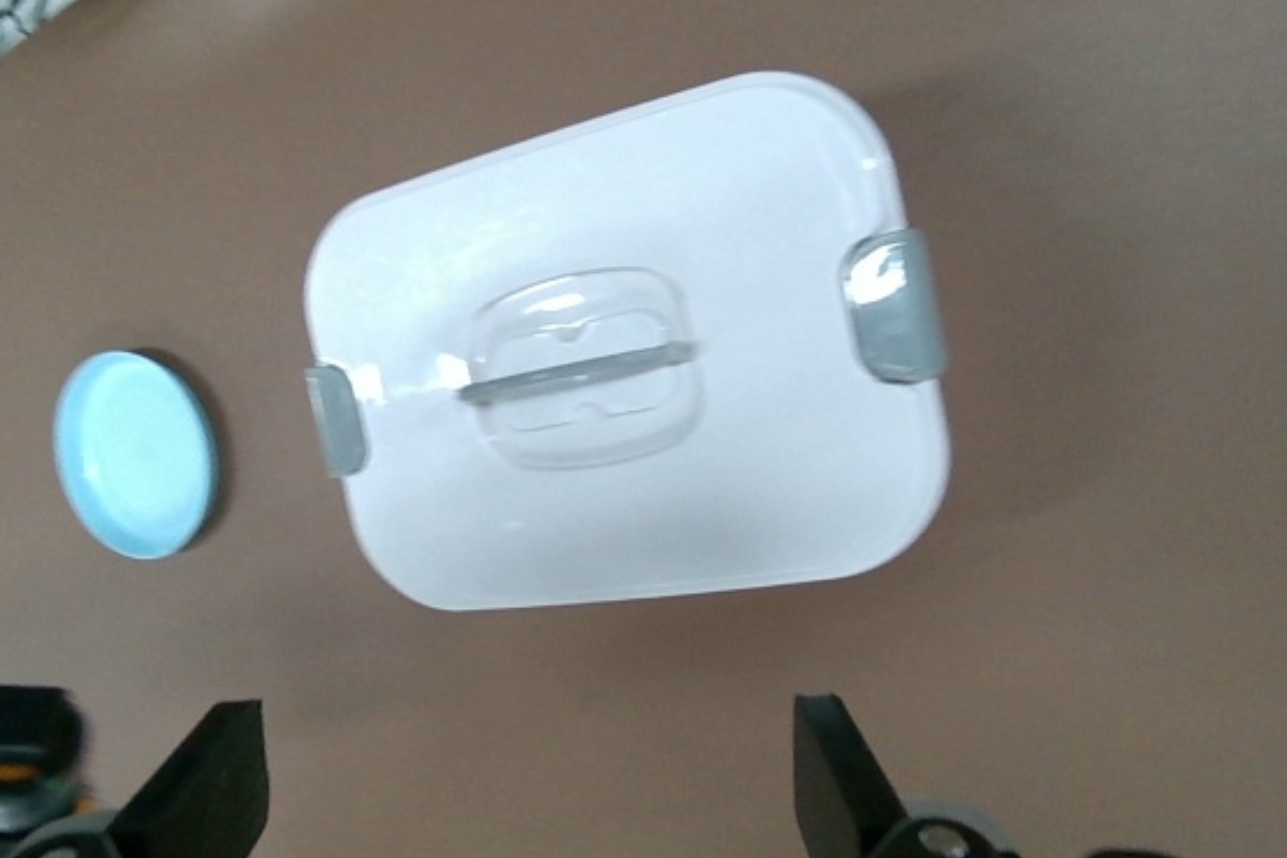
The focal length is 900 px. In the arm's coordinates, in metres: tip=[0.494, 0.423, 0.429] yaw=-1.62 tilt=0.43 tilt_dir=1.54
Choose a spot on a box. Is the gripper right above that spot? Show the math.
Box: pixel (631, 351)
Spot straight below the gripper: (810, 447)
Error right in the picture ≈ -0.087 m
Error up in the picture ≈ 0.043 m
Picture right, in the arm's axes = (cos(yaw), sin(yaw)) = (cos(-1.62), sin(-1.62)) = (-0.049, -0.999)
Picture up, in the arm's axes = (-sin(yaw), cos(yaw)) = (0.999, -0.049)
Move = error right × picture right + error up × picture up = -0.087 × (-0.049, -0.999) + 0.043 × (0.999, -0.049) = (0.047, 0.085) m
Goal = tip + move = (0.494, 0.423) + (0.047, 0.085) = (0.541, 0.508) m
Length of the move = √(0.047² + 0.085²) = 0.097 m
Lined up (within 0.02 m)? 0.097 ≥ 0.02, so no
